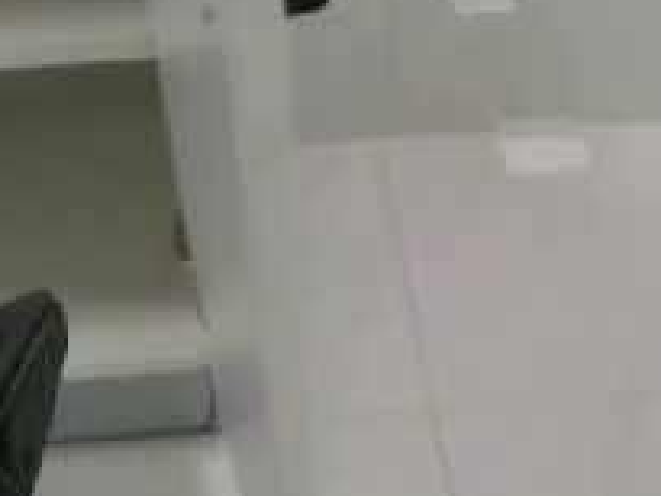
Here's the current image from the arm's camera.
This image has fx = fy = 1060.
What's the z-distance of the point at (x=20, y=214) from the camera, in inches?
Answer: About 41.4 inches.
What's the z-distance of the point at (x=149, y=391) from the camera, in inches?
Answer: About 38.4 inches.
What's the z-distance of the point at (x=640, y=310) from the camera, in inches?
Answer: About 43.7 inches.
